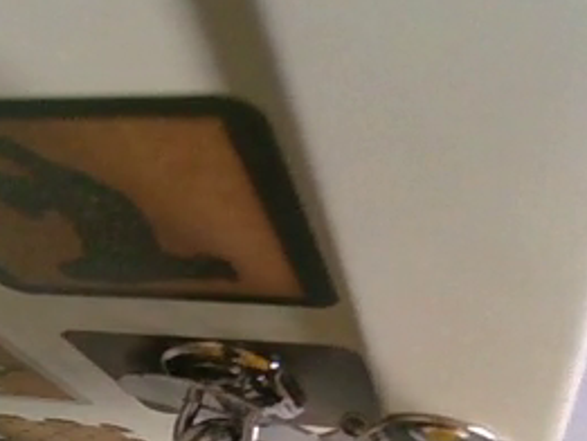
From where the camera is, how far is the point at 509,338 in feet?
0.235

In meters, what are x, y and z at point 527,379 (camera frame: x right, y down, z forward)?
(0.020, 0.014, 0.078)

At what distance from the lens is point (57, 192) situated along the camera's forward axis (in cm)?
6.1

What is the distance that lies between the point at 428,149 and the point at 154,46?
0.016m

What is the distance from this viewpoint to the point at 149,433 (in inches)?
4.72

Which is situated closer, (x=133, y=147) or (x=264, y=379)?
(x=133, y=147)

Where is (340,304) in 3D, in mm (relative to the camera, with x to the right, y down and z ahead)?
(4, 7, 70)

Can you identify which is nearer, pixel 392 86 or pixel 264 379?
pixel 392 86

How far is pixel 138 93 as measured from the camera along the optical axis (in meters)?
0.050

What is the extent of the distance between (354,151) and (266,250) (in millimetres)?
15

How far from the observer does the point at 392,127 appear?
4.9 cm

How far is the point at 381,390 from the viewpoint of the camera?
0.281ft

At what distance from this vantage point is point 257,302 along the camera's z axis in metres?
0.072

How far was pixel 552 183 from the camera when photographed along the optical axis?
53 mm

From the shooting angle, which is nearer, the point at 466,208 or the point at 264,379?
the point at 466,208

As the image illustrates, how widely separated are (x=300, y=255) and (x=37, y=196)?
0.019 meters

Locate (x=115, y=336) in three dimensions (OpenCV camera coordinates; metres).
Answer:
(-0.017, 0.011, 0.085)

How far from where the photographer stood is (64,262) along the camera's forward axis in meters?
0.071

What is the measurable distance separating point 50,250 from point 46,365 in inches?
1.25
